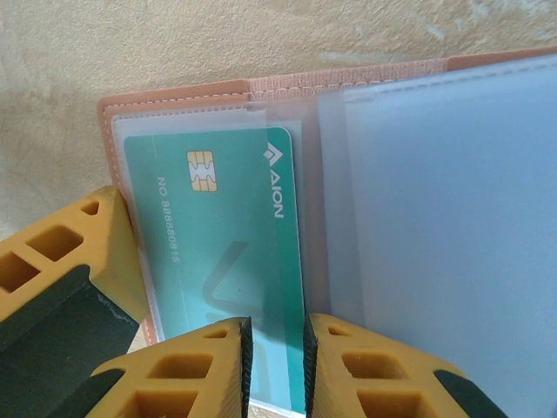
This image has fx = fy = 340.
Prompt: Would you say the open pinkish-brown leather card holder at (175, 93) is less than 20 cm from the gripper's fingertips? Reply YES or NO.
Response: YES

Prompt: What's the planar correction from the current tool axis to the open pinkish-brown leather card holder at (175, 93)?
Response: left 3.0 cm; up 5.7 cm

